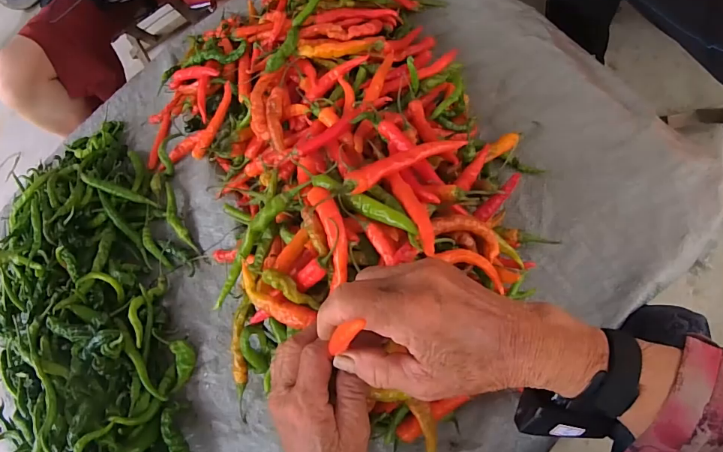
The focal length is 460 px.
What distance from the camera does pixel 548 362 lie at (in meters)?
0.233

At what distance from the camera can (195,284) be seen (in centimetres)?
49.9

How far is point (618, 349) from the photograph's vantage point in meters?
0.238

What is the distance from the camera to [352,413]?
0.942 ft

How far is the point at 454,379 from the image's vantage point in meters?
0.236

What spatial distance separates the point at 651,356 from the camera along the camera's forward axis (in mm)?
237

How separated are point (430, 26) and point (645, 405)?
516mm

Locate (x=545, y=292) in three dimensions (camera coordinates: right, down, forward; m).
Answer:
(0.163, 0.059, 0.384)

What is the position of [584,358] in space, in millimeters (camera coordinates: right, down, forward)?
(128, 76, 235)

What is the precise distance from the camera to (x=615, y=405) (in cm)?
22.9

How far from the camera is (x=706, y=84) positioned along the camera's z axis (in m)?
0.841

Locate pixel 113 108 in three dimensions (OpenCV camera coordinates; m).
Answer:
(-0.449, -0.213, 0.725)

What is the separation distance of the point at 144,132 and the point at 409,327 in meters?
0.614

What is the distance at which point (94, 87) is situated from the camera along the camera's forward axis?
2.697 feet

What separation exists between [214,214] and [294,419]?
0.306m
